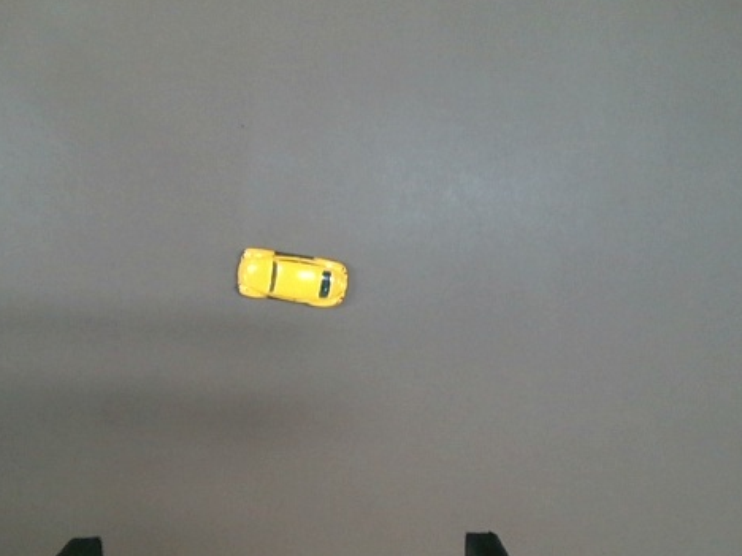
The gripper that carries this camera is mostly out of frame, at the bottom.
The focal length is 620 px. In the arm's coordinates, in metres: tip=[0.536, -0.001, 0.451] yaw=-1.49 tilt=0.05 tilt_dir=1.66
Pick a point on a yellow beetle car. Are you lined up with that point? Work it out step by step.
Yellow beetle car: at (271, 274)
Where the gripper would land: (335, 327)
Gap right in the picture ≈ -0.059 m
Gap up in the picture ≈ 0.054 m
Picture right, in the arm's axes = (cos(yaw), sin(yaw)) = (cos(-1.49), sin(-1.49)) = (0.081, -0.997)
Picture up, in the arm's axes = (-sin(yaw), cos(yaw)) = (0.997, 0.081)
Move = gap right * picture right + gap up * picture up = -0.059 * (0.081, -0.997) + 0.054 * (0.997, 0.081) = (0.049, 0.063) m
Target = tip + move = (0.536, -0.001) + (0.049, 0.063) = (0.585, 0.062) m
Distance to move = sqrt(0.049^2 + 0.063^2) = 0.080 m
Lined up (within 0.02 m)? 0.080 >= 0.02, so no
